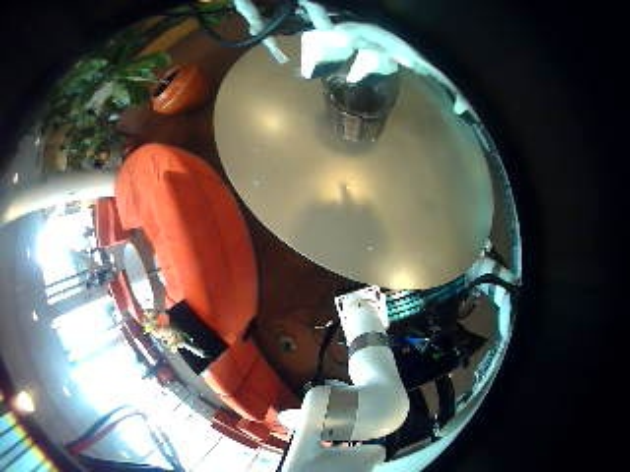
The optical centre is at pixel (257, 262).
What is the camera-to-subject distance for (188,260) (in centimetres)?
68.7

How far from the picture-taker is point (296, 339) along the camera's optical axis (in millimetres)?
1193

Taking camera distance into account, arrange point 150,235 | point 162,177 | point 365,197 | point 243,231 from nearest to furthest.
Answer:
point 365,197 → point 162,177 → point 243,231 → point 150,235

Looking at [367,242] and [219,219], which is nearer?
[367,242]

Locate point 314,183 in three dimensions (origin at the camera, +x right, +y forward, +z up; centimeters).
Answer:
(11.4, 26.0, 15.5)

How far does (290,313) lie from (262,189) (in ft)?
3.466

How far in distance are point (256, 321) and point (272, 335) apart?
0.200m

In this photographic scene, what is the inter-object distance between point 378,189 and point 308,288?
895 mm

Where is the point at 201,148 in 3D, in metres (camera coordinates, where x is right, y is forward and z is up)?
(-0.524, 1.138, 1.090)

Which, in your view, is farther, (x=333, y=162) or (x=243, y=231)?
(x=243, y=231)

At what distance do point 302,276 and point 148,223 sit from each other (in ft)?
4.610

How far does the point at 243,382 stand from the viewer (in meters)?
1.137

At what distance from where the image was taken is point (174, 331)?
667mm

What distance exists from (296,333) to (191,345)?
0.882 meters

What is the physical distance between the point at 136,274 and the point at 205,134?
1722mm

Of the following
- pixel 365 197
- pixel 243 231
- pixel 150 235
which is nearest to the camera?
pixel 365 197

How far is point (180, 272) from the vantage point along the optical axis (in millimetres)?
731

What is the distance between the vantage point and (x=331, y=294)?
95.5 centimetres

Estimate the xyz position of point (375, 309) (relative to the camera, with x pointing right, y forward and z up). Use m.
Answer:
(0.300, 0.298, -0.122)

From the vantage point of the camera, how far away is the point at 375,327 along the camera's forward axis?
9.31 inches

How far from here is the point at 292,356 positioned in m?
1.269

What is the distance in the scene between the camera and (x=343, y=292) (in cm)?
36.3
